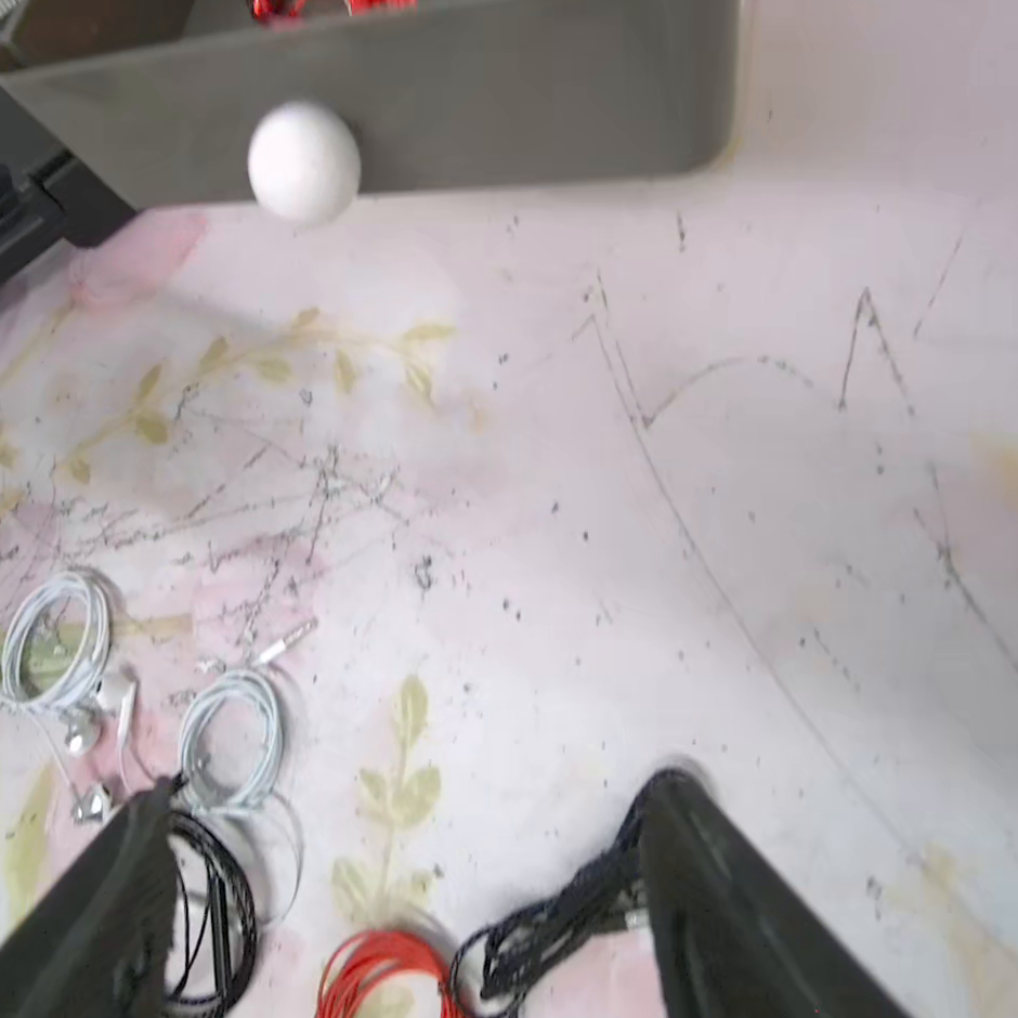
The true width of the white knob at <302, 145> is 2.8 centimetres.
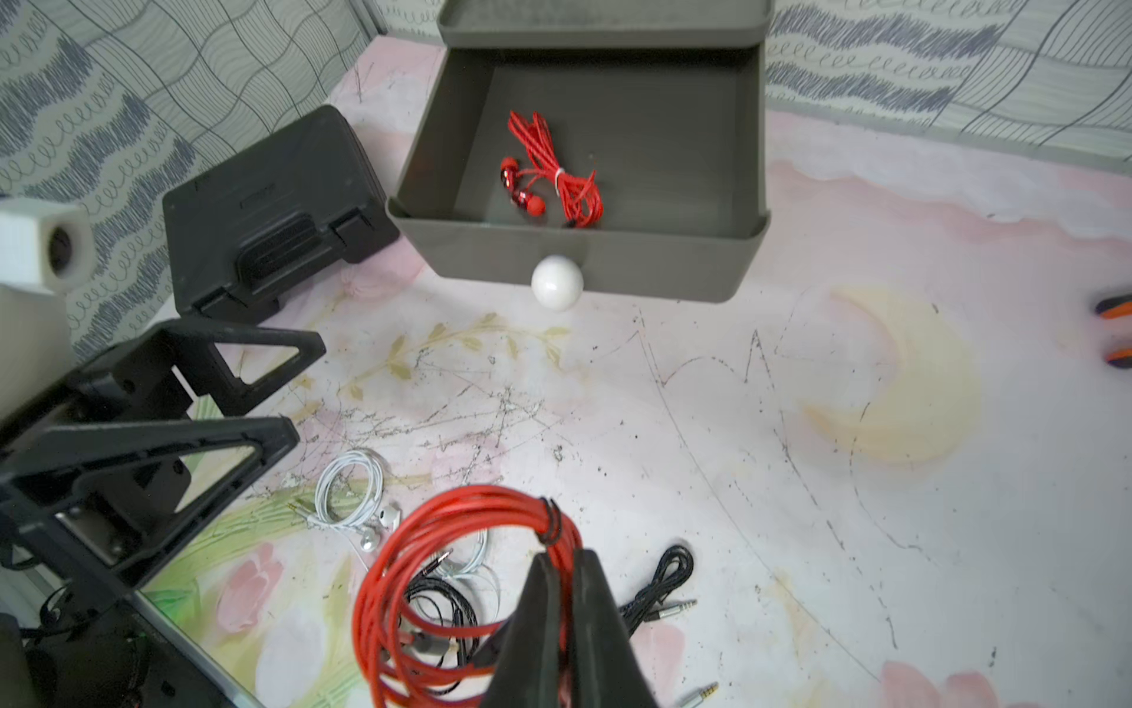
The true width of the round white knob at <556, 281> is 2.7 centimetres.
